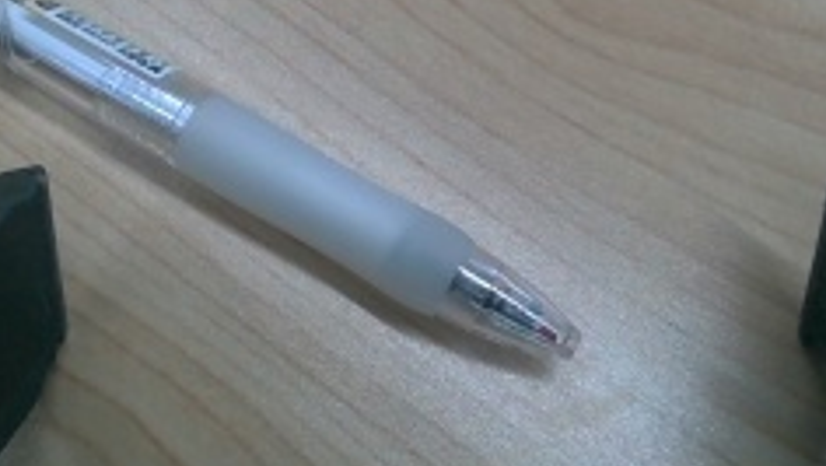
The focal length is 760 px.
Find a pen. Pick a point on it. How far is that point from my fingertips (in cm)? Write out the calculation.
Where the fingertips would meet: pixel (423, 194), depth: about 11.2 cm
Pen: pixel (397, 247), depth: about 9.1 cm
Forward = object depth - fingertip depth = 9.1 - 11.2 = -2.1 cm
Right of the fingertips: about -0.5 cm
Down from the fingertips: about 0.5 cm
Distance = sqrt(forward^2 + right^2 + down^2) = sqrt((-2.1)^2 + (-0.5)^2 + 0.5^2) = 2.2 cm
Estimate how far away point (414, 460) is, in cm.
8.9
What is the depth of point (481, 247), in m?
0.101
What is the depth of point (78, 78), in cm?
10.4
